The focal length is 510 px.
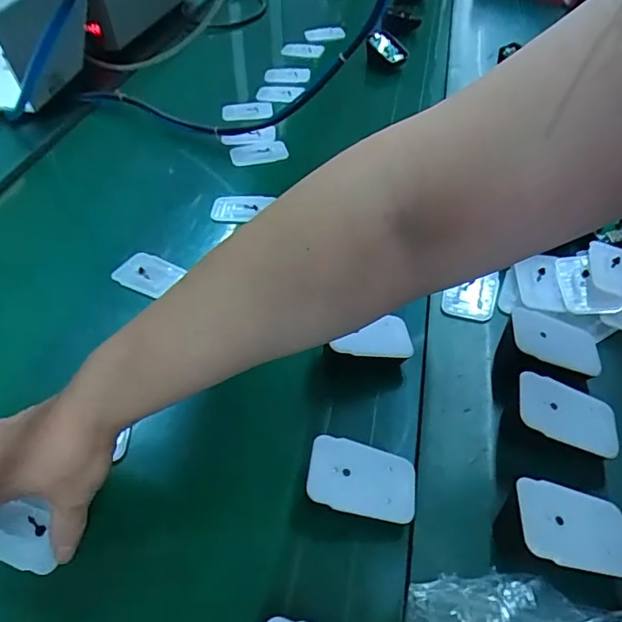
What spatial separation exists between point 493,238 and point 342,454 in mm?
171

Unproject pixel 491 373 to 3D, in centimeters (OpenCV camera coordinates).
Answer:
(14.2, 4.9, 39.8)

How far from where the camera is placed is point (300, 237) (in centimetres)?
22.3

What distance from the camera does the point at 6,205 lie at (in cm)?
65.5

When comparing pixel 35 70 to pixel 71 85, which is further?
pixel 71 85

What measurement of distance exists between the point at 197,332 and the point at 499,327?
0.285 metres

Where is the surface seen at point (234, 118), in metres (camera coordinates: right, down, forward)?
(-0.112, -0.281, 0.736)

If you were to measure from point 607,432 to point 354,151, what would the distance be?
0.253 meters

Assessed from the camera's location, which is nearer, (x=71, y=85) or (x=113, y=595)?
(x=113, y=595)

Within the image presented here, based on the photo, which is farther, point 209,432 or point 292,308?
point 209,432

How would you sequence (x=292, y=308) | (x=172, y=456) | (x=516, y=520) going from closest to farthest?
(x=292, y=308) → (x=516, y=520) → (x=172, y=456)

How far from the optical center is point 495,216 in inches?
8.64

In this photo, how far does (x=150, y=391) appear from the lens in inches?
10.39

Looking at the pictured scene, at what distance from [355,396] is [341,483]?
4.22 inches

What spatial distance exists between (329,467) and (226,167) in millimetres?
474

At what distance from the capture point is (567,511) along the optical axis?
0.292 meters

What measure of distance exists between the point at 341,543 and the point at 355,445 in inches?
2.52

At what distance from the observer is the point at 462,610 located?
0.898 feet

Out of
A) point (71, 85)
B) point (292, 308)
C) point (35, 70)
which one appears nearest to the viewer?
point (292, 308)

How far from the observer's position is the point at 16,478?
282 mm

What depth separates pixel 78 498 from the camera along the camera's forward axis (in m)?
0.297

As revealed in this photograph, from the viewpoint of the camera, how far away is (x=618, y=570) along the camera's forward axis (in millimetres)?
277

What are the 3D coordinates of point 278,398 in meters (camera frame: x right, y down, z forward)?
(-0.025, 0.068, 0.391)
